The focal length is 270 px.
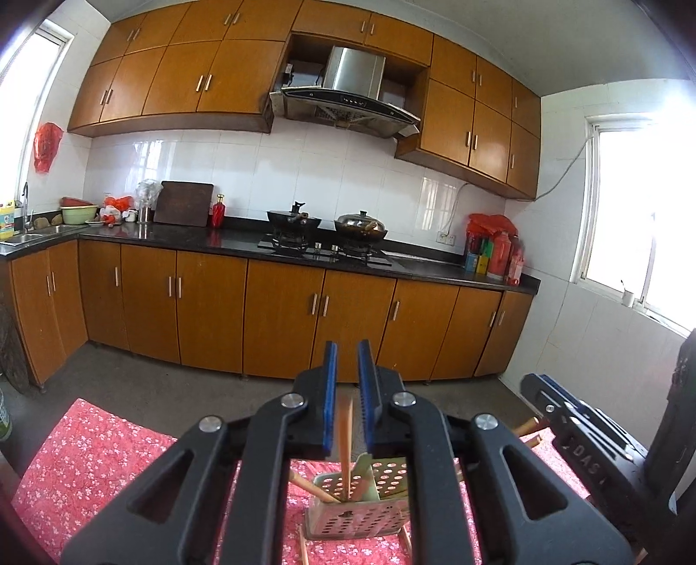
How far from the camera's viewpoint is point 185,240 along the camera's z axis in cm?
119.5

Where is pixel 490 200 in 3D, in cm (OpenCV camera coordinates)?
(125.9, -73.9, 203.7)

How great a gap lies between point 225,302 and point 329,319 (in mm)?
553

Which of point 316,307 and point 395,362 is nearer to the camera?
point 316,307

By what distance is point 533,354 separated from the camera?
160.7cm

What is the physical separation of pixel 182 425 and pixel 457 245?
7.456 feet

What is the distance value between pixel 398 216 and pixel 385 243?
0.225 m

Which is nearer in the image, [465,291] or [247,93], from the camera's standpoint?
[247,93]

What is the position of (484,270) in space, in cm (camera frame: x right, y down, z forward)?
(106.8, -10.8, 188.9)

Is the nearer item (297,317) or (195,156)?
(297,317)

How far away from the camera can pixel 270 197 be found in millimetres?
1702

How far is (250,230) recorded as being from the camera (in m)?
1.693

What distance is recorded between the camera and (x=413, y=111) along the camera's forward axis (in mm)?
1507

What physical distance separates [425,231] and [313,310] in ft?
3.726

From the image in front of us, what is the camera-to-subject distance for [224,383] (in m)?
1.355

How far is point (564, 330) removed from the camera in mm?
1370

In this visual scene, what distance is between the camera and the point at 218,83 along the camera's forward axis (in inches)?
42.65
